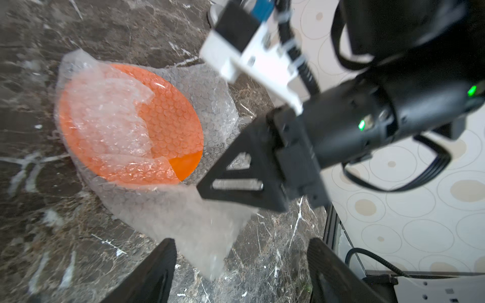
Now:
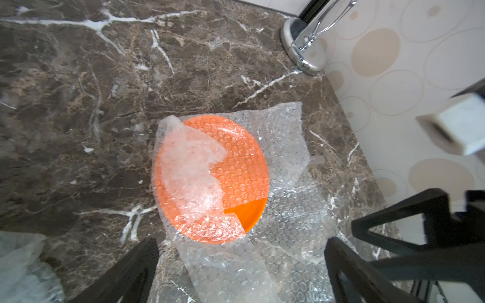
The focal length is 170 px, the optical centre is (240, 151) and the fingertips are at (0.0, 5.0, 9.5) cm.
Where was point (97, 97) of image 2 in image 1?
out of view
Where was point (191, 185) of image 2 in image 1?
[112, 125]
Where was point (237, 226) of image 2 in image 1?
[170, 170]
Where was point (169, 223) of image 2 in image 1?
[85, 168]
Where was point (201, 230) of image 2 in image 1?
[129, 172]
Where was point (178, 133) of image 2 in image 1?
[92, 69]
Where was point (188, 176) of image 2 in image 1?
[107, 115]
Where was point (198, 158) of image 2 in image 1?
[119, 97]
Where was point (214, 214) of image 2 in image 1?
[142, 157]
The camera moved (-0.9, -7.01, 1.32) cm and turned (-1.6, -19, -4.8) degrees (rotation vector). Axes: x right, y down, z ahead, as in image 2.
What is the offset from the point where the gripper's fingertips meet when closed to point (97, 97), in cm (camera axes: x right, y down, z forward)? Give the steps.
Same point in image 1: out of view, so can't triangulate
Depth by eye ≈ 18.8 cm
Right of the camera ≈ -15.8 cm
Down from the camera ≈ -5.7 cm
Offset = (right, down, depth) - fingertips = (-15.8, -5.7, 18.8) - (0.0, 5.0, 9.5) = (-15.8, -10.7, 9.3) cm
Would the fingertips close on that exact spot? no
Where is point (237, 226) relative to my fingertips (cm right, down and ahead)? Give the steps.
Same point in image 1: (170, 170)
Lens distortion: small
With the camera's turn undone = (170, 170) rotated by (1.6, 19, 4.8) degrees = (229, 161)
Parallax in y = 161 - 226 = -65 px
Pixels from centre = 161 - 151 = 10 px
Depth = (focal length × move down - pixels from centre × move ahead) / parallax = (170 × (-7.01) - 10 × 1.32) / (-65) = (-1191.7 - 13.2) / (-65) = -1204.9 / (-65) = 18.5 cm
Right of the camera ≈ -0.3 cm
Down from the camera ≈ 7.7 cm
Offset = (right, down, depth) - fingertips = (-0.3, 7.7, 18.5) - (0.0, 5.0, 9.5) = (-0.3, 2.7, 9.0) cm
Would the fingertips close on that exact spot? no
